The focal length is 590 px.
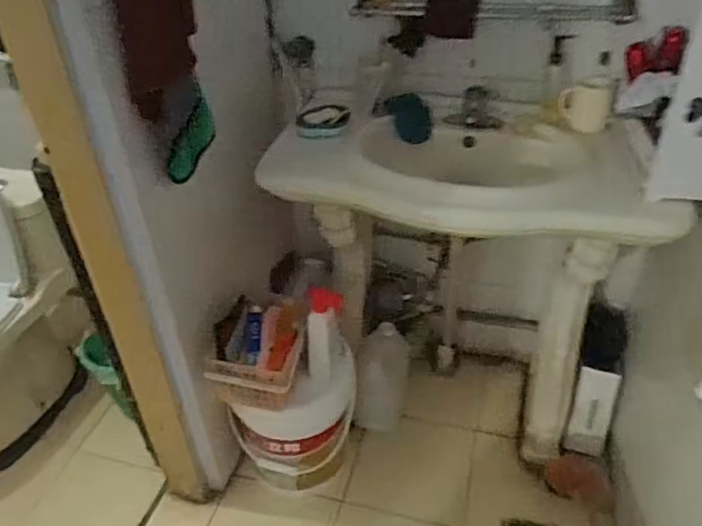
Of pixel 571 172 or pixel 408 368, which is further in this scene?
pixel 408 368

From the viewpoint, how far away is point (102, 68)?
34.43 inches

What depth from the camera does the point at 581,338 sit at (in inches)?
58.81

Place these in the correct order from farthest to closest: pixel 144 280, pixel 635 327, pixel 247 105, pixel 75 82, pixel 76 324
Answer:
pixel 76 324 > pixel 635 327 > pixel 247 105 > pixel 144 280 > pixel 75 82

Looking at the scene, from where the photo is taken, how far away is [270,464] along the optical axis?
1.388 meters

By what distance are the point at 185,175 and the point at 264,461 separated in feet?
2.354

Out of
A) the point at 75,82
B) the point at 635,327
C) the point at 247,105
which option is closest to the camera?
the point at 75,82

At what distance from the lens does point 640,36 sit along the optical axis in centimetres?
120.1

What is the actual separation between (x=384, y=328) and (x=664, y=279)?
2.285 feet

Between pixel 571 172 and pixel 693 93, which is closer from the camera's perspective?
pixel 693 93

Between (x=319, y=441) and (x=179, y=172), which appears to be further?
(x=319, y=441)

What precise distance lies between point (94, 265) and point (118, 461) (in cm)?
91.6

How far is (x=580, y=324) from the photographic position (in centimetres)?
147.5

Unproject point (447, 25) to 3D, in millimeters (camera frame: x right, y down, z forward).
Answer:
(211, -523, 1312)

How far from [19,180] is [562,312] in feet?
4.831

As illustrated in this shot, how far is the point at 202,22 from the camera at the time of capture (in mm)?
1219

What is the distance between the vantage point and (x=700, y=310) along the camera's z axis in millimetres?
1263

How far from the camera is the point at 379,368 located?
1.592 m

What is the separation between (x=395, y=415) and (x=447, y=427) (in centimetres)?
20.3

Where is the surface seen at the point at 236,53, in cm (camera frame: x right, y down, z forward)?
(-24.9, -45.6, 129.2)

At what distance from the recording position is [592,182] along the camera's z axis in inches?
45.61

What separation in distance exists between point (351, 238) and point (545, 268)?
2.117 feet

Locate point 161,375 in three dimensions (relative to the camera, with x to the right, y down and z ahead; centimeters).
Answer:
(-40.3, 23.9, 125.9)
